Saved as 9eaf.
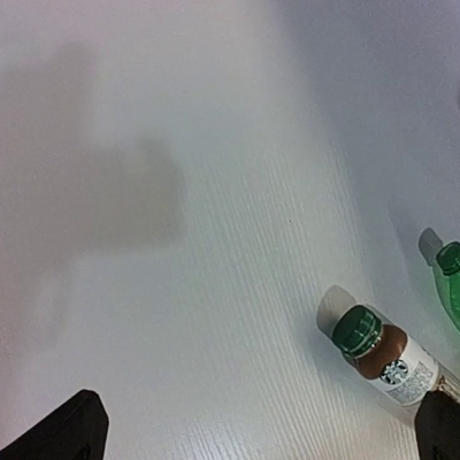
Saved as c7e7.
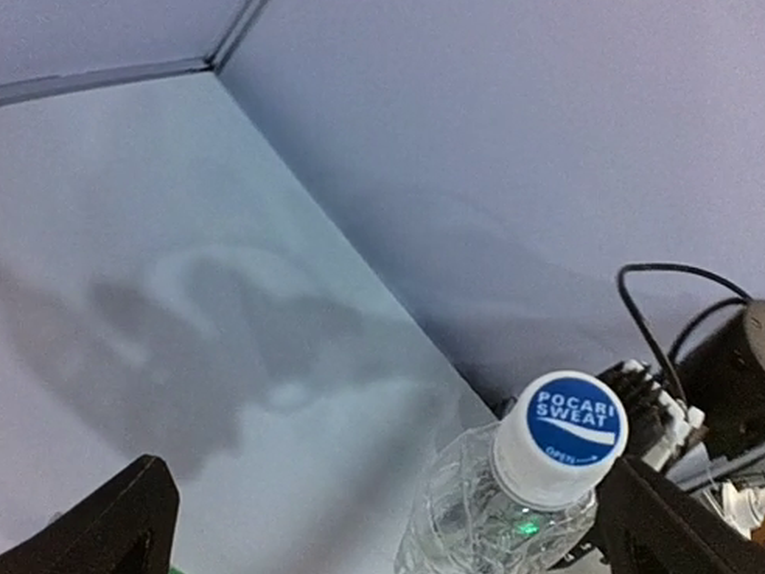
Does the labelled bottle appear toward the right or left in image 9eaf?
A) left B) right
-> B
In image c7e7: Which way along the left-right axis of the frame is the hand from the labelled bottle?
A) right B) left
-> B
